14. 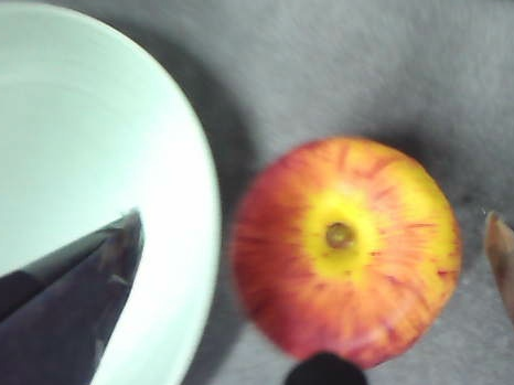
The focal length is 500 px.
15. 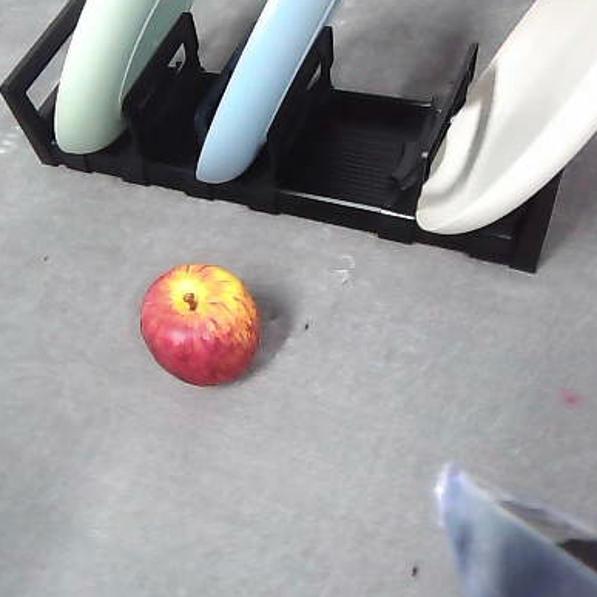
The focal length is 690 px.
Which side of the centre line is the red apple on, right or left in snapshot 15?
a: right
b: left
b

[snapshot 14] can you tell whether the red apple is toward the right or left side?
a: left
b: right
b

